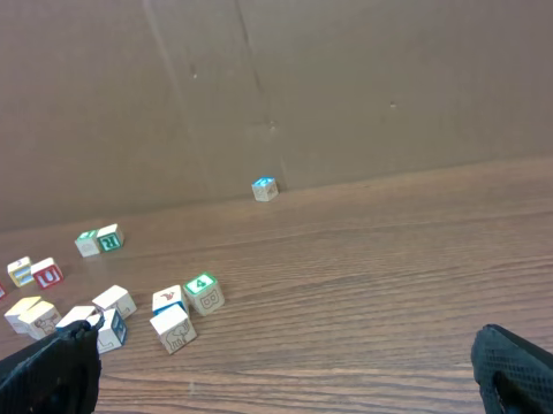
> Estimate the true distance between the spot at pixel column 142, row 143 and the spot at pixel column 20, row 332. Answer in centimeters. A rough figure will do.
around 35 cm
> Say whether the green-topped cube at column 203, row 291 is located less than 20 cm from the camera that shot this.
no
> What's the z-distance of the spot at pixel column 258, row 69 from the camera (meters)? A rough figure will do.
around 0.56 m
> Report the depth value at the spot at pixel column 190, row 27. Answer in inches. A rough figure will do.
around 22 in
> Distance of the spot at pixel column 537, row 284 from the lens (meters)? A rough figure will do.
around 0.31 m
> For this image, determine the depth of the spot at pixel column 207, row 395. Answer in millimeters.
around 303 mm
